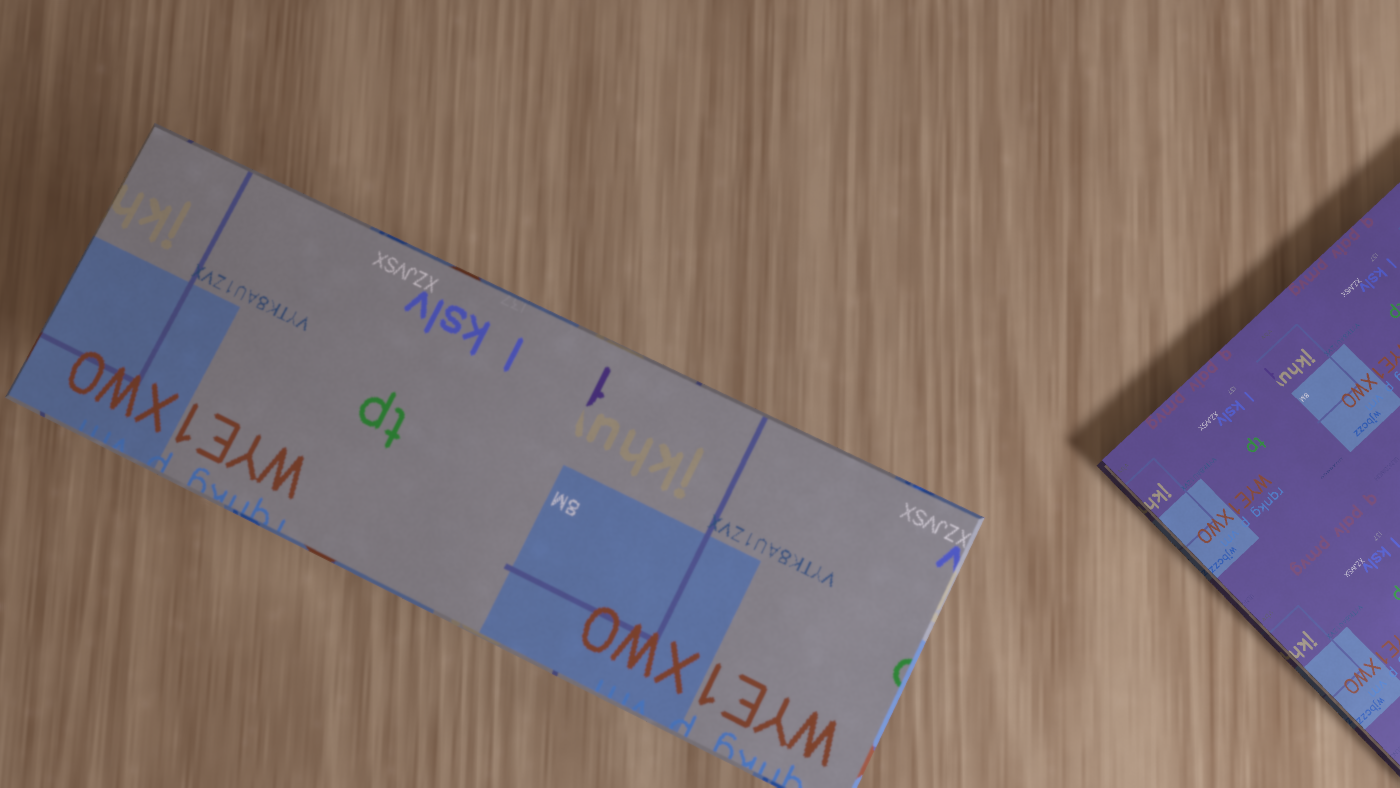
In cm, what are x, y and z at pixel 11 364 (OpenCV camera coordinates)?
(-24.7, -1.1, 69.2)

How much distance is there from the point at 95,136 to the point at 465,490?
1.306 feet

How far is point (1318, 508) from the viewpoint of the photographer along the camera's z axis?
0.635m

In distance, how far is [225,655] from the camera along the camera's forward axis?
668 millimetres

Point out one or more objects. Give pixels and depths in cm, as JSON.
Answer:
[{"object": "box", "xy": [499, 465], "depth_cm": 36.6}]

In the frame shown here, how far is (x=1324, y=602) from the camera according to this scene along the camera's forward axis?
63.0 cm

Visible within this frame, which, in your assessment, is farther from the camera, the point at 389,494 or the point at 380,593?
the point at 380,593

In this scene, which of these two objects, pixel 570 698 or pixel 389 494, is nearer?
pixel 389 494

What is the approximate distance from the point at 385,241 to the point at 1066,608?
347 mm

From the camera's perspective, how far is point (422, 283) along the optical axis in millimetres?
373

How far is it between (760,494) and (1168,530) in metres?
0.324

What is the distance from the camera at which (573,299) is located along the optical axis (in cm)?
68.0

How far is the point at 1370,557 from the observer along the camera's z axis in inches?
24.86

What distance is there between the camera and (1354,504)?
635 mm

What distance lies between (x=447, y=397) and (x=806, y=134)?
340mm

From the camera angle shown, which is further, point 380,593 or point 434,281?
point 380,593

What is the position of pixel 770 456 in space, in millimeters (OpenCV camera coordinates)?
(13, 12, 362)

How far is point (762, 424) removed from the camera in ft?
1.192
